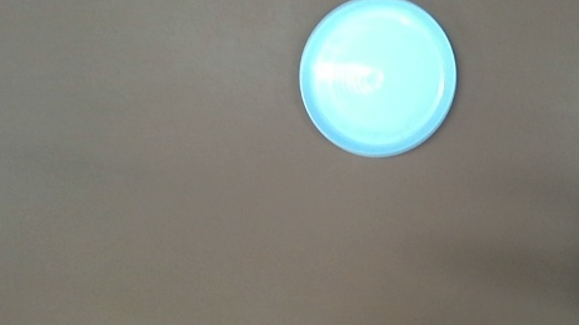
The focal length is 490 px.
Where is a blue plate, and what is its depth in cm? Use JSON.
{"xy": [377, 74], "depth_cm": 58.6}
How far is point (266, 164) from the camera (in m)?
0.63
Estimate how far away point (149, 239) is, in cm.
67.5
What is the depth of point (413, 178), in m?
0.60
